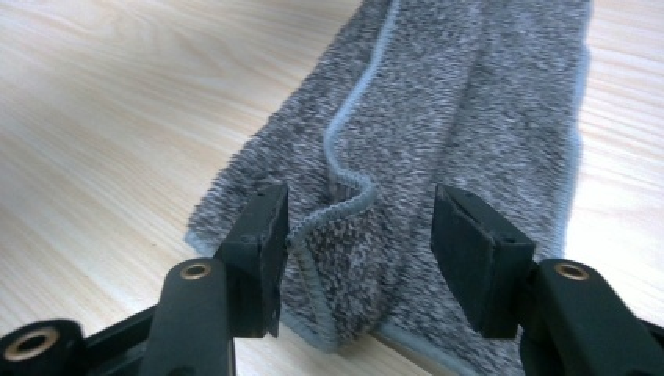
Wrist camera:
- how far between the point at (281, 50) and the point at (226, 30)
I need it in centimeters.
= 5.1
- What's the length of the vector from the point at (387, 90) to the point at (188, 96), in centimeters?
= 12.2
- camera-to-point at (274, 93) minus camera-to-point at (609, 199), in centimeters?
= 5.2
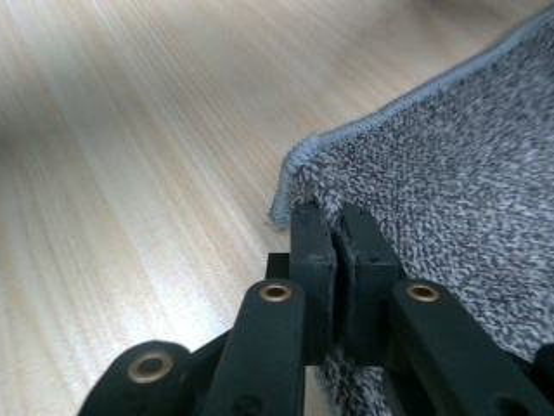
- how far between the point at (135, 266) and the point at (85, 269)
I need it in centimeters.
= 1.7
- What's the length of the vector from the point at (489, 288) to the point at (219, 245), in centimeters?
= 8.0
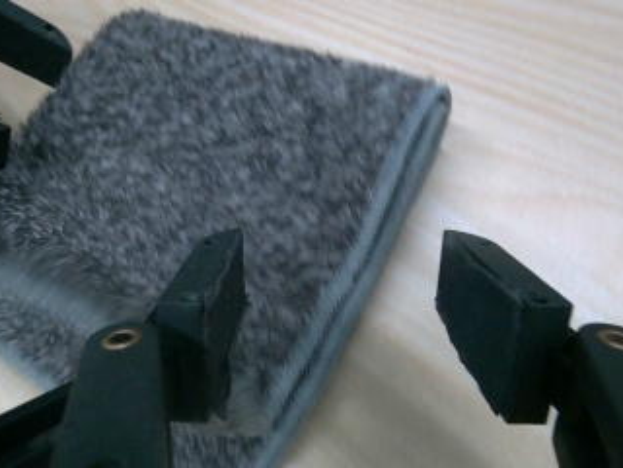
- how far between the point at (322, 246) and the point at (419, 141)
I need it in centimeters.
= 4.7
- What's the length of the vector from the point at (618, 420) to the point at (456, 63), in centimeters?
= 16.4
